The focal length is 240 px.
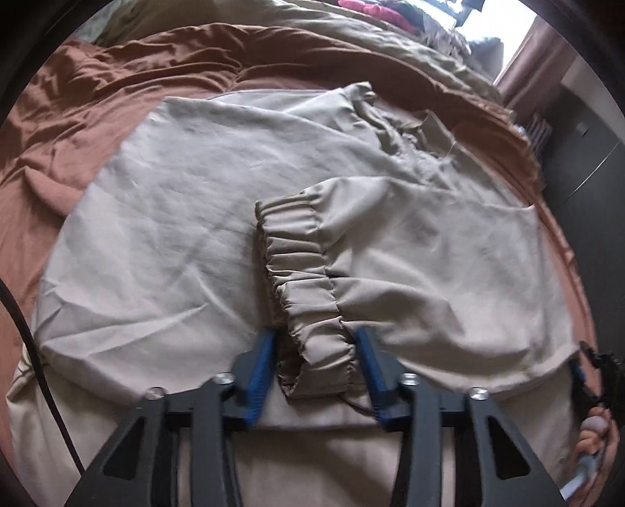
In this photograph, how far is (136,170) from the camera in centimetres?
13.6

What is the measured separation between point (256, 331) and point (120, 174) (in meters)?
0.161

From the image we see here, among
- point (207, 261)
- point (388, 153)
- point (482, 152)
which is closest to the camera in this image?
point (207, 261)

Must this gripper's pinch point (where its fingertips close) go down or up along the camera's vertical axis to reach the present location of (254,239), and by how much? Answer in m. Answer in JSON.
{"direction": "up", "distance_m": 0.053}

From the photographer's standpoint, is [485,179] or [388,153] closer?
[388,153]

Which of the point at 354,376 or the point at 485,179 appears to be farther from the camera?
the point at 485,179

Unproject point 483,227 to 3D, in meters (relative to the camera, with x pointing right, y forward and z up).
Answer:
(0.194, 0.221, 0.050)

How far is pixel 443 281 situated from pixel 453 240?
53 millimetres

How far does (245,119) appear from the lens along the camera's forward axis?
0.616ft

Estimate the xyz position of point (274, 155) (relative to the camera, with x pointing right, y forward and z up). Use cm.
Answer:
(-3.2, 17.4, 9.2)

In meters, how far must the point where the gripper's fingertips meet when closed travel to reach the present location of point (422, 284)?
0.078

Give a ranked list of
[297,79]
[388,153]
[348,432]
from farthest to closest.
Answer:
[297,79] → [388,153] → [348,432]

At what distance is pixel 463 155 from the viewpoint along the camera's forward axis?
0.298 m

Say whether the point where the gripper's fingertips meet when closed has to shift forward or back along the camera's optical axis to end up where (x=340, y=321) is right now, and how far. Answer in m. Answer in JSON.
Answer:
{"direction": "back", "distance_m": 0.025}

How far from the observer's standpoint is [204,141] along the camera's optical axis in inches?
6.57

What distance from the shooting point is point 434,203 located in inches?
7.98

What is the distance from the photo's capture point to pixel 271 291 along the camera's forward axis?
12.0cm

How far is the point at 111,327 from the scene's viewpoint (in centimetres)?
8.3

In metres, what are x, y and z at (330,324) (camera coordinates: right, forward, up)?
(0.007, 0.102, -0.023)

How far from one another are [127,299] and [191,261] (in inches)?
1.65

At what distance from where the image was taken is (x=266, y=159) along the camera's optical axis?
0.556ft

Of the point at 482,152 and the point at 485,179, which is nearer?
the point at 485,179

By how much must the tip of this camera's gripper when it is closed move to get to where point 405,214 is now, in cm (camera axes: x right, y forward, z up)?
(7.4, 4.9, 8.0)

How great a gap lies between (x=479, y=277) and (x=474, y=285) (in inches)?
0.61

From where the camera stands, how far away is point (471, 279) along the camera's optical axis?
6.83 inches

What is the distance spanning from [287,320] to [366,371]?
0.041m

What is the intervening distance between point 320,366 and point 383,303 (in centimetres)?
4.6
